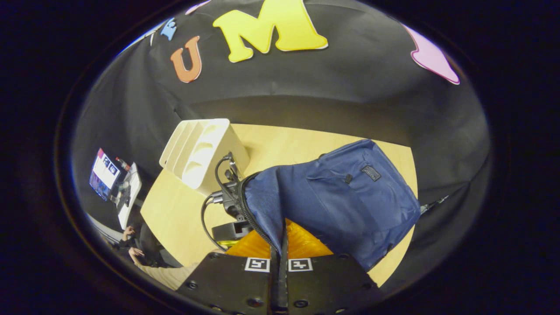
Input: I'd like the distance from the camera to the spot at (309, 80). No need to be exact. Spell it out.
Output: thirty-three centimetres
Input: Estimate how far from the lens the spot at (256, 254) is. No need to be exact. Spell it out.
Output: eight centimetres
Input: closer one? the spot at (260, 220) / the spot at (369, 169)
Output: the spot at (260, 220)
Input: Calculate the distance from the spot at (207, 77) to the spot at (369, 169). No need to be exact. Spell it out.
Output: seventy centimetres
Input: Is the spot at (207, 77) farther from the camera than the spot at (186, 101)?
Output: no
